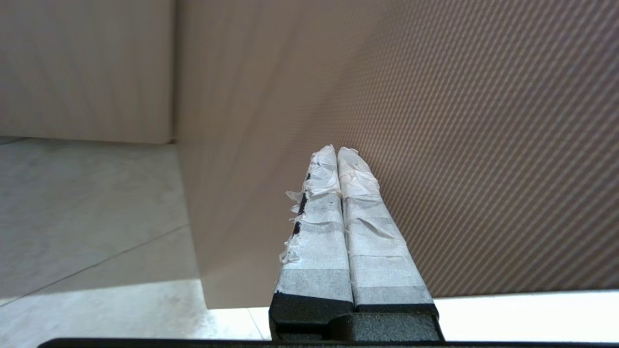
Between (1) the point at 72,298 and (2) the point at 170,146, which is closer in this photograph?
(1) the point at 72,298

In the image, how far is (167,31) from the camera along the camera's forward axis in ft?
1.52

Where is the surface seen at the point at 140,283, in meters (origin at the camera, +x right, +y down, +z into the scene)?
(-0.380, 0.235, 0.698)

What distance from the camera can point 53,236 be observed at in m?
0.66

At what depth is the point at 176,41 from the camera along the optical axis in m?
0.50

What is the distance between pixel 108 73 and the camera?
530mm

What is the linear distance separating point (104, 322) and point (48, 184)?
0.33 metres

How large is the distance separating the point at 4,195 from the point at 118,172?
0.21 m

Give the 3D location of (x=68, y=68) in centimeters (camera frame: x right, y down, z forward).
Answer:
(-39.6, -18.2, 50.8)

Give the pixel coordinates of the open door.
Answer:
[435, 145]

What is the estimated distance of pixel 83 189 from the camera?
0.72 metres

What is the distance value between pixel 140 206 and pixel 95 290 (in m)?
0.20

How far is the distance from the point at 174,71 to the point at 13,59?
22.6cm

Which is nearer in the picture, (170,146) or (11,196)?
(11,196)

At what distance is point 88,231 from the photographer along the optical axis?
0.69 m

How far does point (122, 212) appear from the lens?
0.73 meters

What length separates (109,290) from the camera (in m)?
0.67
